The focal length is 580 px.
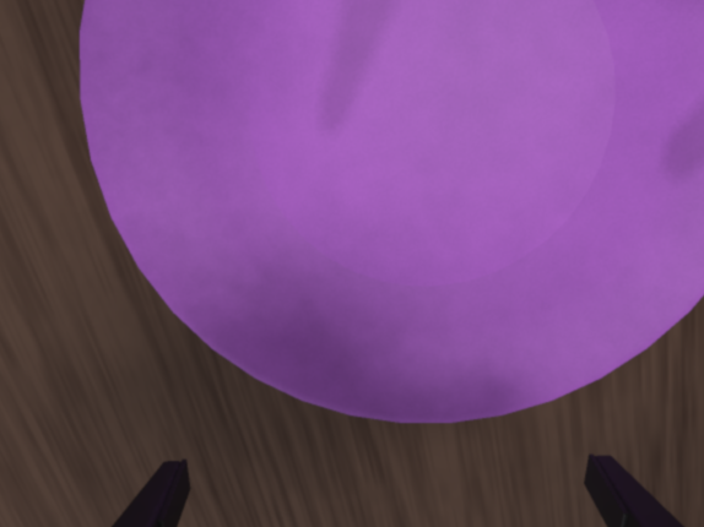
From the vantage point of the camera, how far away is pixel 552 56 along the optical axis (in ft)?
0.586

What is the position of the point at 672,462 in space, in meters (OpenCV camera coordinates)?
(0.132, 0.082, 0.237)

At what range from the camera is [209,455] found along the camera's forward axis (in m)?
0.241

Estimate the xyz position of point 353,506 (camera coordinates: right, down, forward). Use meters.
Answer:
(0.001, 0.104, 0.249)

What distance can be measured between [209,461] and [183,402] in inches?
1.17

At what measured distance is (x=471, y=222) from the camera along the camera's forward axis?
198 millimetres

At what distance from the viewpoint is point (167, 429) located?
0.237 m

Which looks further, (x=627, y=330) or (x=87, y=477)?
(x=87, y=477)

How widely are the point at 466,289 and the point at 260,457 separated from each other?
111 millimetres

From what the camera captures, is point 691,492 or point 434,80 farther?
point 691,492

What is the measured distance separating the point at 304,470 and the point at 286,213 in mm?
112

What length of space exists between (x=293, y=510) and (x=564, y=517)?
117mm

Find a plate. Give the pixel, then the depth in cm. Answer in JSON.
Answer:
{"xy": [424, 169], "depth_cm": 19.2}

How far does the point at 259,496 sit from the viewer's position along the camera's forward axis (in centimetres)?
24.8

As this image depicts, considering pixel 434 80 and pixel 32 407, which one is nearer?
pixel 434 80

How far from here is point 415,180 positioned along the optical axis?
0.193 meters

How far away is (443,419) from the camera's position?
20.3 cm

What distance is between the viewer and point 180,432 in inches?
9.33
